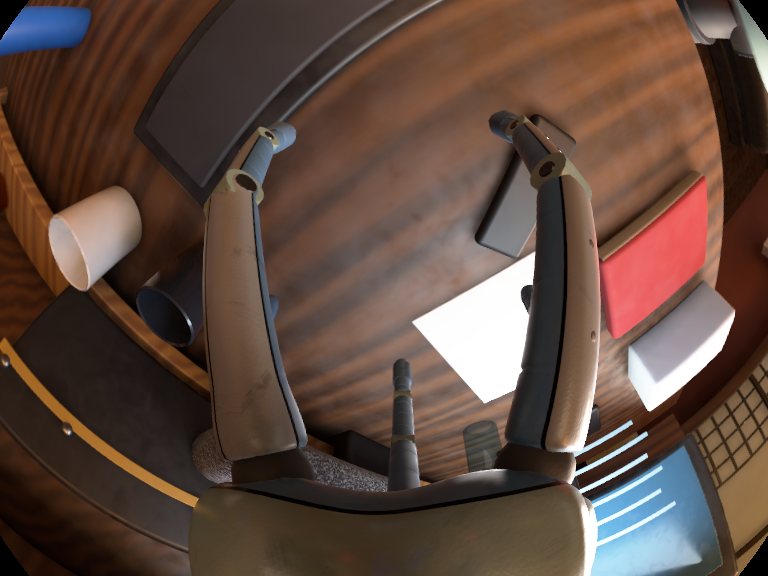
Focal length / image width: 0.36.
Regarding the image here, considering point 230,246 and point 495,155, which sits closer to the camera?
point 230,246

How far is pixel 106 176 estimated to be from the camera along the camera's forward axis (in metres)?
0.191

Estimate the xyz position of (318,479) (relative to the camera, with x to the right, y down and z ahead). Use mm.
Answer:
(-69, 203, 238)

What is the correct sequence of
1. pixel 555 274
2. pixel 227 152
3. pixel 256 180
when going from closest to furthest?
pixel 555 274 → pixel 256 180 → pixel 227 152

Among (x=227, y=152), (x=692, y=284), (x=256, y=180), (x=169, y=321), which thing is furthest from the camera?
(x=692, y=284)

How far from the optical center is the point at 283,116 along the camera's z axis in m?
0.175

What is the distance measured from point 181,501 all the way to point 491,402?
1.521 feet

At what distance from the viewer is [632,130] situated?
0.164 metres

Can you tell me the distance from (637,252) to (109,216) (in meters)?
0.564

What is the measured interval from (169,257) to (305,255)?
0.585ft

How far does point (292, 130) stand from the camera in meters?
0.123

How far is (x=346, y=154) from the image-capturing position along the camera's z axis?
204mm

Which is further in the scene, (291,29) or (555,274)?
(291,29)

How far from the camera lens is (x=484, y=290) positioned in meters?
0.272

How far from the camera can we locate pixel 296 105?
6.75 inches

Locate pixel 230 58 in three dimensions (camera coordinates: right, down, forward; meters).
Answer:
(-0.119, -0.179, 0.137)

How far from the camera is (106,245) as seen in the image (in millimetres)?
174

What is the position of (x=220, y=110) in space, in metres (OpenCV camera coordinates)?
(-0.131, -0.143, 0.162)

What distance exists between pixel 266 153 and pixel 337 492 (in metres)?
0.104

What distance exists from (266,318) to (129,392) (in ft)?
1.141

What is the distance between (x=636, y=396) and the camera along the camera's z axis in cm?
45.2

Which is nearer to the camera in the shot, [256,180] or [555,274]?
[555,274]

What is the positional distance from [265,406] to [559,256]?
60mm
